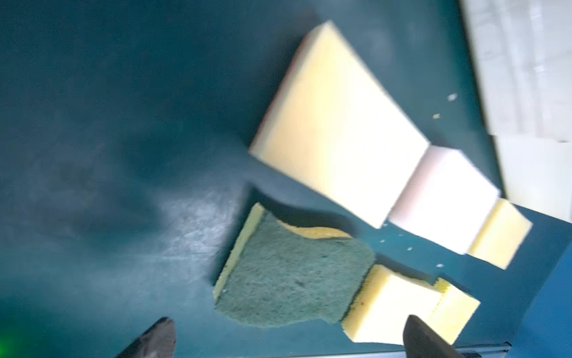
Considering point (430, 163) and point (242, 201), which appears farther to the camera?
point (430, 163)

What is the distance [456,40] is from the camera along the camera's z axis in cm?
17.6

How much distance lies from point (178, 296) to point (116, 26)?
137 millimetres

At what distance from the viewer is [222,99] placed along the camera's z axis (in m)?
0.121

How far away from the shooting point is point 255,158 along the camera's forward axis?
0.452 feet

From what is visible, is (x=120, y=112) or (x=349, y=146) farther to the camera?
(x=349, y=146)

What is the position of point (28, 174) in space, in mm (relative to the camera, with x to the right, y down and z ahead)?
(-111, -2, 100)

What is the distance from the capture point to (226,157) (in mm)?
130

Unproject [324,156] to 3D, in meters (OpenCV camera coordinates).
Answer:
(0.023, -0.011, 0.134)

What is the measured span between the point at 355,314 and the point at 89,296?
20.2 centimetres

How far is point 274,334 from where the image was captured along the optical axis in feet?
0.631

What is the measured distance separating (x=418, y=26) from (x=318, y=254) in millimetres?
160

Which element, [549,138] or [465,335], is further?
[465,335]

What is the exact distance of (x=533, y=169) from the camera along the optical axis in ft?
0.766

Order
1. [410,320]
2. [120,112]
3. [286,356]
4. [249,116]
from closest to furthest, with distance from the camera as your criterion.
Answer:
[410,320]
[120,112]
[249,116]
[286,356]

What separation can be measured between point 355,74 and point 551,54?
0.139 m

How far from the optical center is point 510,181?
10.41 inches

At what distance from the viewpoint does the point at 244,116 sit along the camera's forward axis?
0.128 m

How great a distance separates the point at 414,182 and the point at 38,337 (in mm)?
258

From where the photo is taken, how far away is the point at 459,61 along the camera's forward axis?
0.185 meters

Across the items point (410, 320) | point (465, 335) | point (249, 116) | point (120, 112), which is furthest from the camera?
point (465, 335)

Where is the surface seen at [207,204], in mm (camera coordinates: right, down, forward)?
(-46, 14, 134)

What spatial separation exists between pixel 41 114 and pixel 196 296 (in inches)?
4.68
